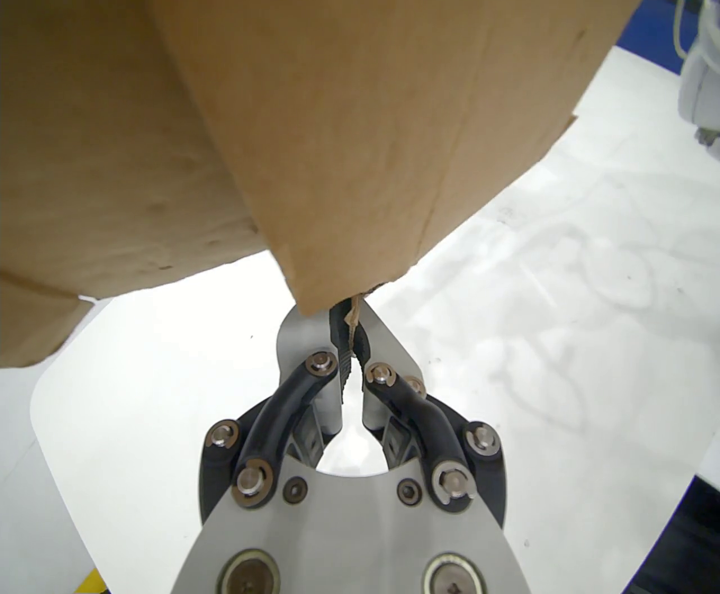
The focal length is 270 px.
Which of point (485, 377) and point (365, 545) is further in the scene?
point (485, 377)

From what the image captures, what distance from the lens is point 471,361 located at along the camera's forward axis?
0.261 m

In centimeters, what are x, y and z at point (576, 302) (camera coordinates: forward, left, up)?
(26.4, -22.9, 0.1)

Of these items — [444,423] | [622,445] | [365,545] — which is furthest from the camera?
[622,445]

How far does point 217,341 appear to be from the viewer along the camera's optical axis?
1.003 feet

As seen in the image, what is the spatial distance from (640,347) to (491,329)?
0.469ft

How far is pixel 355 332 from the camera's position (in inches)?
4.36

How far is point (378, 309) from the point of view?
0.291 meters

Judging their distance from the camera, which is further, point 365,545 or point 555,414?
point 555,414

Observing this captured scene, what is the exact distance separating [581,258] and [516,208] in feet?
0.286

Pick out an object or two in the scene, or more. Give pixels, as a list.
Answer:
- cardboard (337,140)

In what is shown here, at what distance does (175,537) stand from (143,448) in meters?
0.095

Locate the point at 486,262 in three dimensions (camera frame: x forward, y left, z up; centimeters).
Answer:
(29.2, -15.0, 4.5)

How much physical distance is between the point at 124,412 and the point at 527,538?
420 mm

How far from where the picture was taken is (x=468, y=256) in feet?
0.975

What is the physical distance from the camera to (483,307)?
276 mm

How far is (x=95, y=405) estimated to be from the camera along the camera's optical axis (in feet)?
0.987

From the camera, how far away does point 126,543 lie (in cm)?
24.7
